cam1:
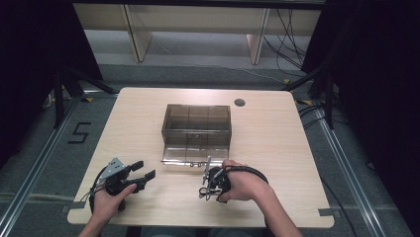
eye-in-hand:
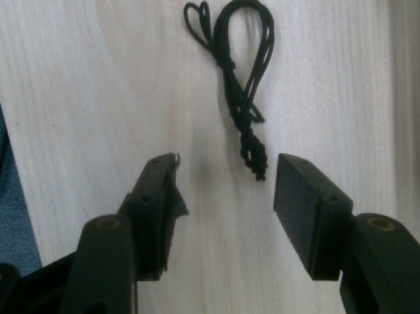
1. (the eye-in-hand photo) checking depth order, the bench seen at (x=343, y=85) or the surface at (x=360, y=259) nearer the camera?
The surface at (x=360, y=259)
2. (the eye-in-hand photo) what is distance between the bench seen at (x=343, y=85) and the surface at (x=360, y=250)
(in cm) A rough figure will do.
8 cm
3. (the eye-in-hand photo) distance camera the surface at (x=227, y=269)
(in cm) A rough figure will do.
13 cm
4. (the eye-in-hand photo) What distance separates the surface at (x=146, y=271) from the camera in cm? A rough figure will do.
7 cm
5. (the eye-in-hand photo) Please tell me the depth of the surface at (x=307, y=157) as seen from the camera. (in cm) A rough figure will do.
12 cm
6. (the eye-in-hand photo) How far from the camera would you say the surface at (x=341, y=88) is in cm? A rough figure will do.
12 cm
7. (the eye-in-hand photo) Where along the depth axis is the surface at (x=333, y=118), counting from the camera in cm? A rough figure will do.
12 cm
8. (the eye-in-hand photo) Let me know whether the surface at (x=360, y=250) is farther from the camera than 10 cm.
No
